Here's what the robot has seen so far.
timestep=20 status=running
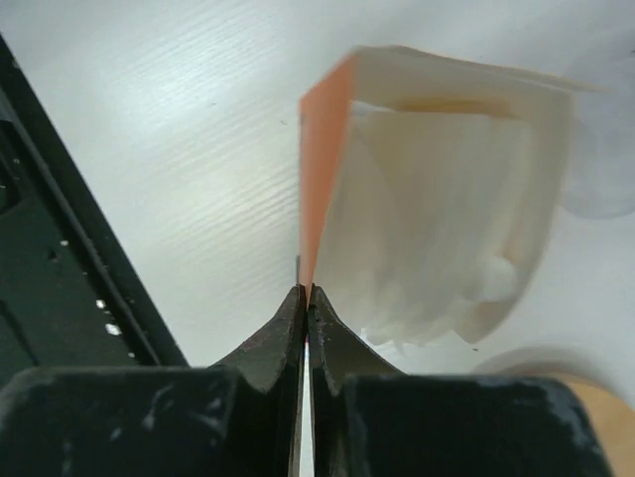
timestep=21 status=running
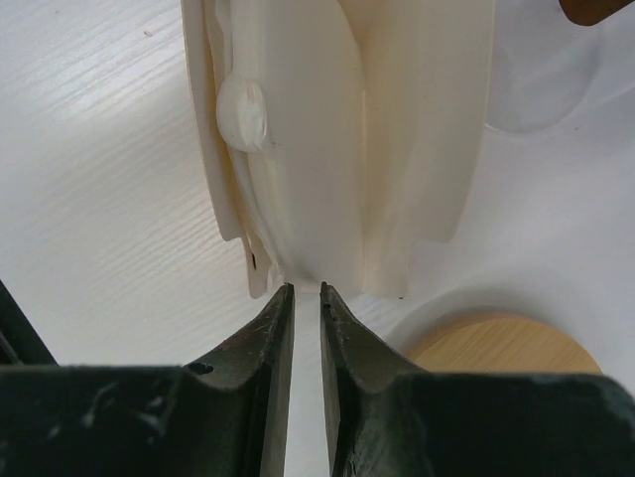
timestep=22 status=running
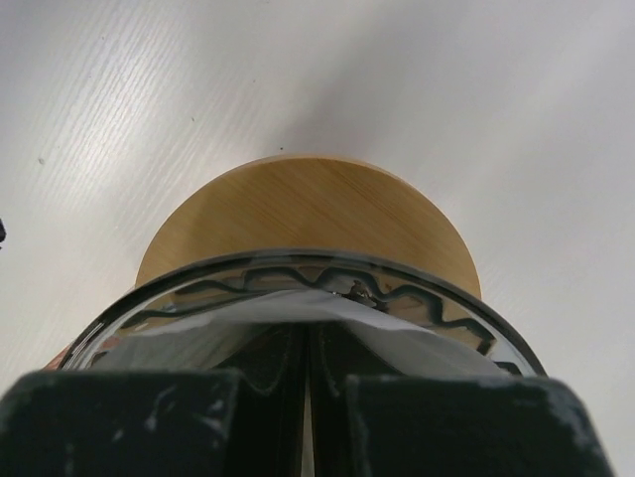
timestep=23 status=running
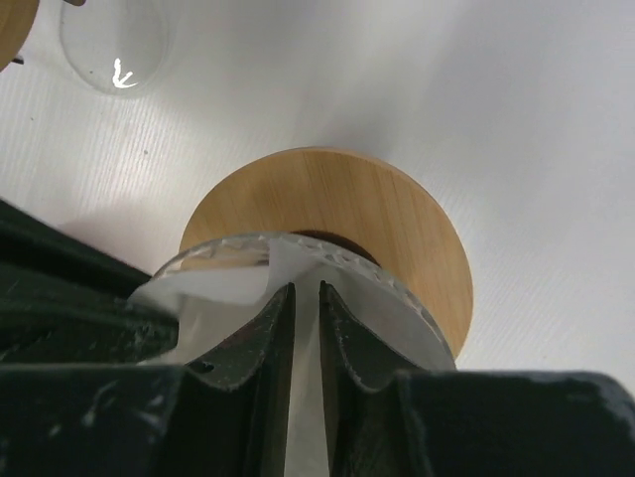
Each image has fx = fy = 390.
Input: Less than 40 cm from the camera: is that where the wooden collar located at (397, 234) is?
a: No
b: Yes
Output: b
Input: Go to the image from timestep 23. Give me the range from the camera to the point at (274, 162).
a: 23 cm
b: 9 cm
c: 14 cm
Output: c
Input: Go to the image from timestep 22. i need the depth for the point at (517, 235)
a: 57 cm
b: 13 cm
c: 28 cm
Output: c
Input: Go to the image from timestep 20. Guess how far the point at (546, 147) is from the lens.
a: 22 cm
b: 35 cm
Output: a
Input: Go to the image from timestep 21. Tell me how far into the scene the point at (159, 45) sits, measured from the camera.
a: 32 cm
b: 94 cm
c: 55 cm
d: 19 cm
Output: d
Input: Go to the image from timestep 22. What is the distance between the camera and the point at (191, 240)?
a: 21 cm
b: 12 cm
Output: b
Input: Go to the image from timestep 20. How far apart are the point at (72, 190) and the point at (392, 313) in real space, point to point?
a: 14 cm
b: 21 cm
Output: b
